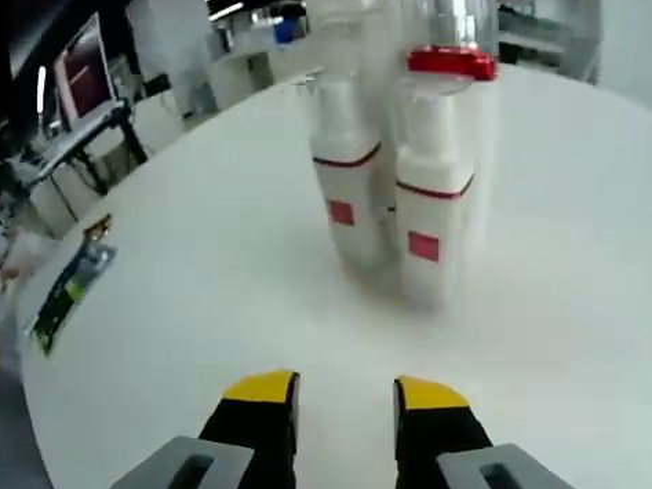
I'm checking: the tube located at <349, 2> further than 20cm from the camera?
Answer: no
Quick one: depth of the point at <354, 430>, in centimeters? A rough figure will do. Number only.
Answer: 12
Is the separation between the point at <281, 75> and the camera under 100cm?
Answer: no
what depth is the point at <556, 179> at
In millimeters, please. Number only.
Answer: 213
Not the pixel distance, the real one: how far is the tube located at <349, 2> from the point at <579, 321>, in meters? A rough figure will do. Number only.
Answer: 0.21
